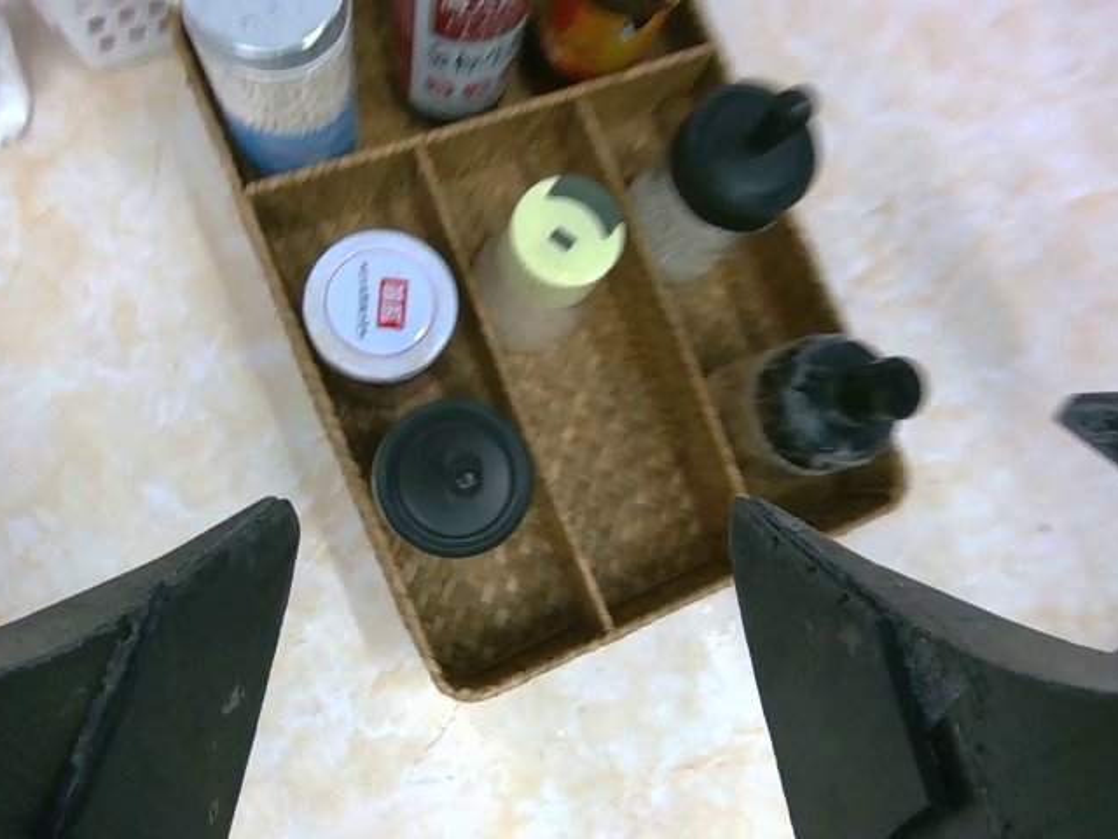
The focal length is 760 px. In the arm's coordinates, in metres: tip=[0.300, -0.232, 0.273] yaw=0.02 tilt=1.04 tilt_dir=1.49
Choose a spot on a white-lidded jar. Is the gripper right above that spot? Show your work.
White-lidded jar: pixel (381, 284)
Going straight down, the gripper lands at: (451, 529)
Gap right in the picture ≈ -0.028 m
Gap up in the picture ≈ 0.099 m
Picture right, in the arm's axes = (cos(yaw), sin(yaw)) = (cos(0.02), sin(0.02)) = (1.000, 0.020)
Picture up, in the arm's axes = (-sin(yaw), cos(yaw)) = (-0.020, 1.000)
Move = gap right * picture right + gap up * picture up = -0.028 * (1.000, 0.020) + 0.099 * (-0.020, 1.000) = (-0.030, 0.098) m
New position = tip + move = (0.300, -0.232) + (-0.030, 0.098) = (0.270, -0.134) m
Length of the move = sqrt((-0.030)^2 + 0.098^2) = 0.102 m
Lined up (within 0.02 m)? 0.102 >= 0.02, so no
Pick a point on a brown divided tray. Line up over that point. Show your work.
Brown divided tray: pixel (614, 554)
Going straight down, the gripper lands at: (451, 529)
Gap right in the picture ≈ 0.098 m
Gap up in the picture ≈ -0.012 m
Picture right, in the arm's axes = (cos(yaw), sin(yaw)) = (cos(0.02), sin(0.02)) = (1.000, 0.020)
Picture up, in the arm's axes = (-sin(yaw), cos(yaw)) = (-0.020, 1.000)
Move = gap right * picture right + gap up * picture up = 0.098 * (1.000, 0.020) + (-0.012) * (-0.020, 1.000) = (0.098, -0.010) m
New position = tip + move = (0.300, -0.232) + (0.098, -0.010) = (0.398, -0.242) m
Length of the move = sqrt(0.098^2 + (-0.010)^2) = 0.099 m
Lined up to begin with (within 0.02 m)? 0.099 >= 0.02, so no
